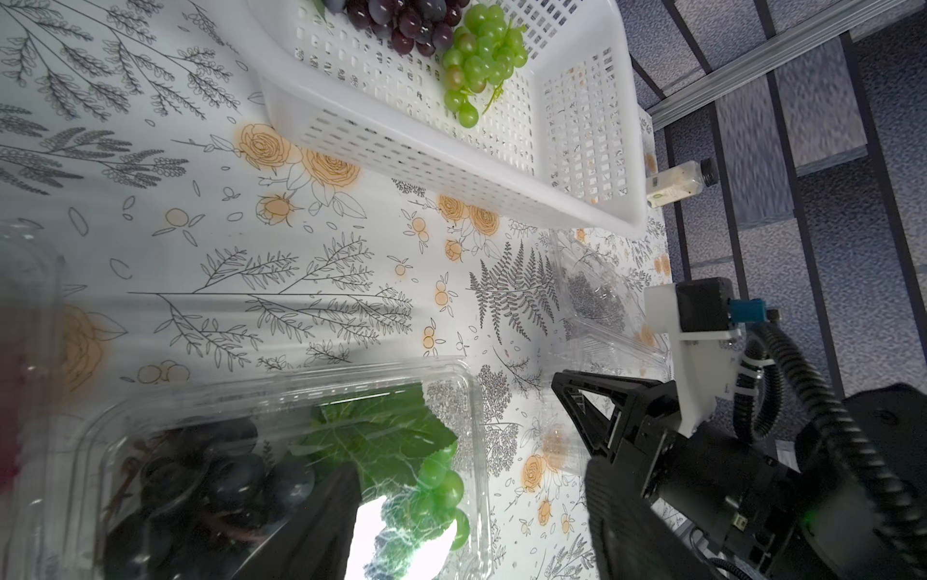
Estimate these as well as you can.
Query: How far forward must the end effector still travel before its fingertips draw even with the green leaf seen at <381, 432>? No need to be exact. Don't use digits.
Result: Fifty-nine millimetres.
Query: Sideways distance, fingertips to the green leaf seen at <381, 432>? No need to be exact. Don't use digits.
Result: Forty-six millimetres left.
